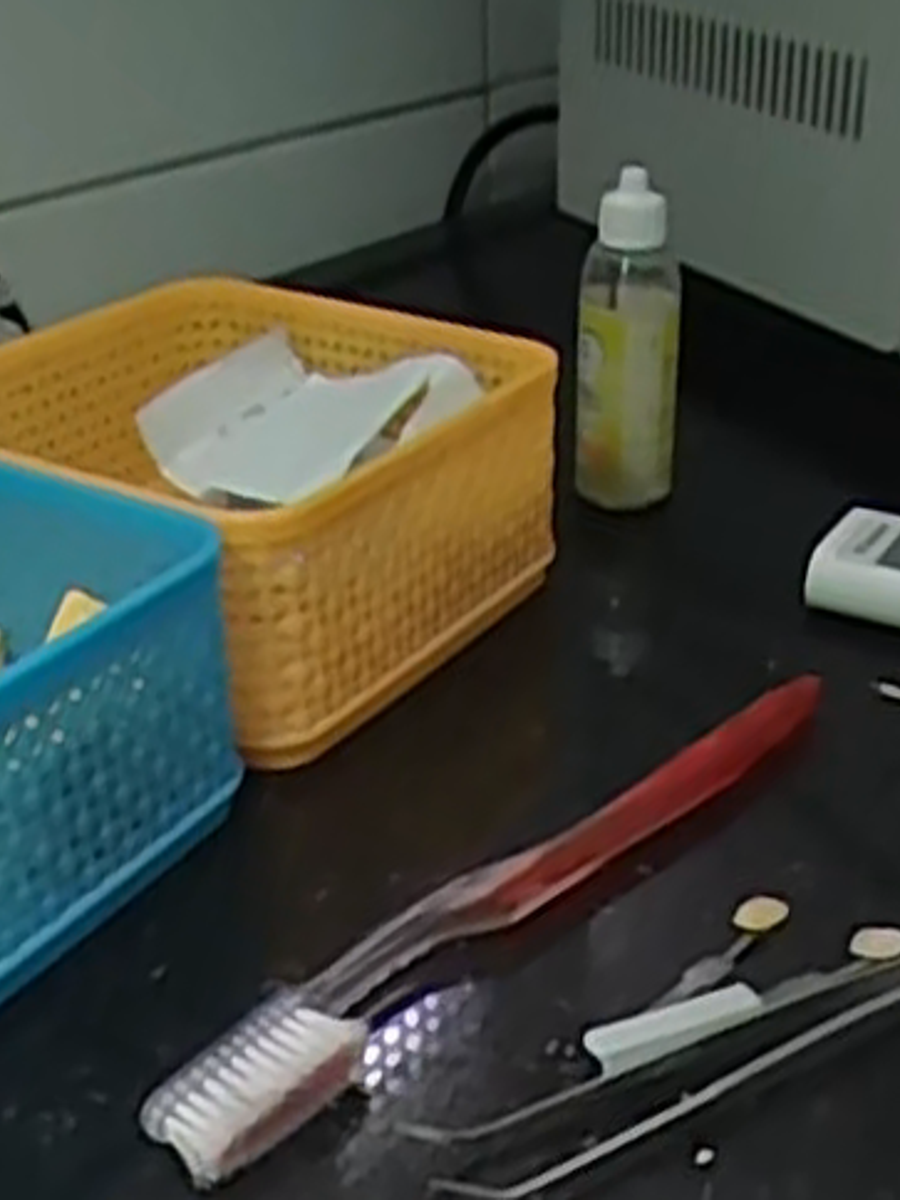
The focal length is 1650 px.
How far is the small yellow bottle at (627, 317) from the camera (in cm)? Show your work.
Opposite edges: (636, 164), (618, 512)
Real span parallel to the image plane ~ 11.1 cm
Apparent span = sqrt((636 - 618)**2 + (512 - 164)**2) = 348 px
Distance from the camera = focal length * real span / apparent span = 1650 * 11.1 / 348 = 52.6 cm
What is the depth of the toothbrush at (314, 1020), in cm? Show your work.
Opposite edges: (185, 1171), (810, 674)
Real span parallel to the image plane ~ 16.0 cm
Apparent span = sqrt((810 - 185)**2 + (1171 - 674)**2) = 799 px
Distance from the camera = focal length * real span / apparent span = 1650 * 16.0 / 799 = 33.0 cm
